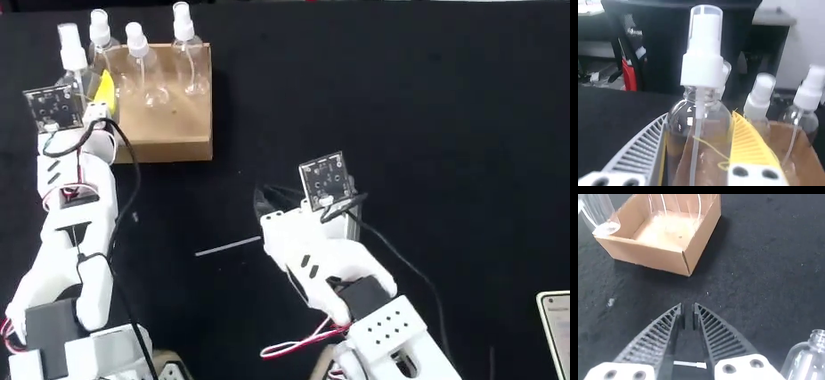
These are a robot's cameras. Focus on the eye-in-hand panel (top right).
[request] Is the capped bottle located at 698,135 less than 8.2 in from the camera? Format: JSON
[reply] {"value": true}
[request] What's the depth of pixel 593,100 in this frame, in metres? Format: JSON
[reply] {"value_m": 0.40}
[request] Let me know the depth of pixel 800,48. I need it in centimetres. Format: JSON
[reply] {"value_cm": 152}
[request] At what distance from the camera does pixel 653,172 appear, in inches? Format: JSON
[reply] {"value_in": 3}
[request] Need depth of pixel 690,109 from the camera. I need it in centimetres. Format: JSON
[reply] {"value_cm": 11}
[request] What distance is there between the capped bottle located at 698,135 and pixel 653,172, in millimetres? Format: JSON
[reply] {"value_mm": 32}
